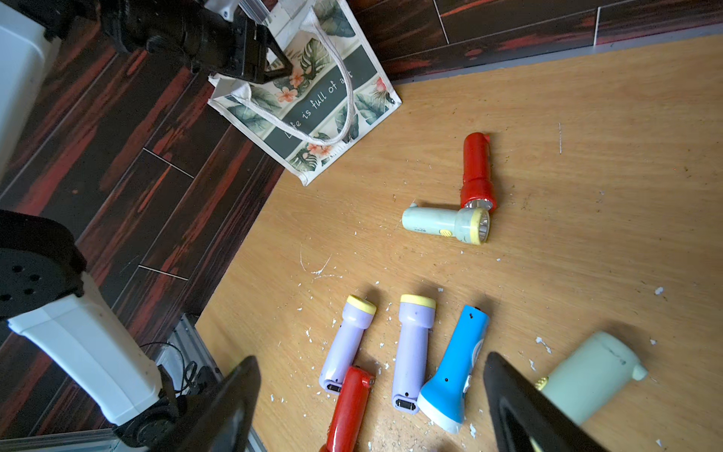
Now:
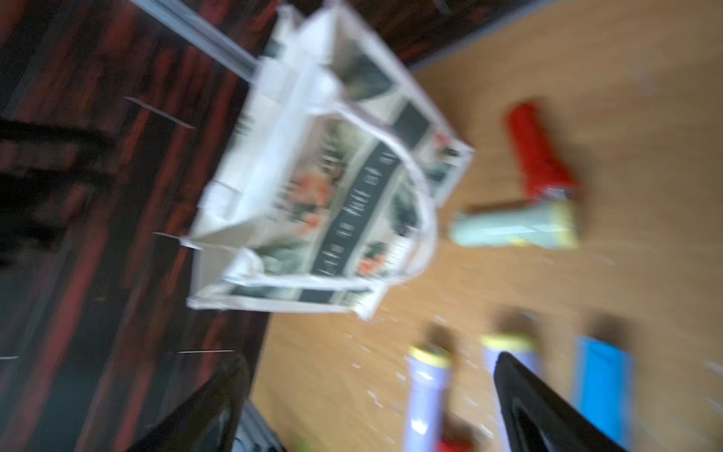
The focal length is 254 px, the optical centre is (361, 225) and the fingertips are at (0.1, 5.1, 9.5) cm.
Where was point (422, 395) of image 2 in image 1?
[345, 330]
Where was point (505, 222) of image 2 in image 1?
[441, 217]
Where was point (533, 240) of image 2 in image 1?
[457, 235]
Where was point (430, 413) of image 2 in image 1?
[348, 345]
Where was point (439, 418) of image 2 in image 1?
[354, 350]
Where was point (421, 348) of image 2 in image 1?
[355, 297]
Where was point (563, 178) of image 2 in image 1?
[487, 195]
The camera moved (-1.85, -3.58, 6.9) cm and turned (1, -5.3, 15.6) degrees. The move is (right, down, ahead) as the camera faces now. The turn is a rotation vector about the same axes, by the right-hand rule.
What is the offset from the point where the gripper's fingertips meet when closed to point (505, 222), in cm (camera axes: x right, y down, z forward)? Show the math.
In image 1: (441, 217)
Lens distortion: small
With the camera's turn undone = (441, 217) rotated by (-1, 5.3, -15.6) degrees = (463, 196)
Disparity in x = 463 - 505 = -42 px
Pixels from centre = 463 - 361 = 102 px
Depth = (focal length * move right - pixels from centre * move ahead) / disparity = (254 * (-1.85) - 102 * 6.9) / (-42) = (-469.9 - 703.8) / (-42) = -1173.7 / (-42) = 27.9 cm
Right of the camera = (x - centre x) * depth / focal length = (505 - 361) * 27.9 / 254 = 15.8 cm
Down from the camera = (y - centre y) * depth / focal length = (222 - 225) * 27.9 / 254 = -0.3 cm
From the fingertips = (right, down, depth) - fingertips = (15.8, -0.3, 27.9) - (0.1, 5.1, 9.5) = (15.7, -5.4, 18.4) cm
Would closing now pinch that exact spot? no
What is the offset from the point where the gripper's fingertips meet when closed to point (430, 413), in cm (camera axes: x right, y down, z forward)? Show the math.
In image 1: (348, 345)
Lens distortion: small
With the camera's turn undone = (348, 345) rotated by (-1, 5.3, -15.6) degrees = (405, 347)
Disparity in y = 347 - 413 = -66 px
Pixels from centre = 347 - 225 = 122 px
Depth = (focal length * move down - pixels from centre * move ahead) / disparity = (254 * (-3.58) - 122 * 6.9) / (-66) = (-909.32 - 841.8) / (-66) = -1751.12 / (-66) = 26.5 cm
Right of the camera ≈ 7.2 cm
Down from the camera ≈ 18.4 cm
From the fingertips = (right, down, depth) - fingertips = (7.2, 18.4, 26.5) - (0.1, 5.1, 9.5) = (7.1, 13.3, 17.0) cm
Would closing now pinch that exact spot? no
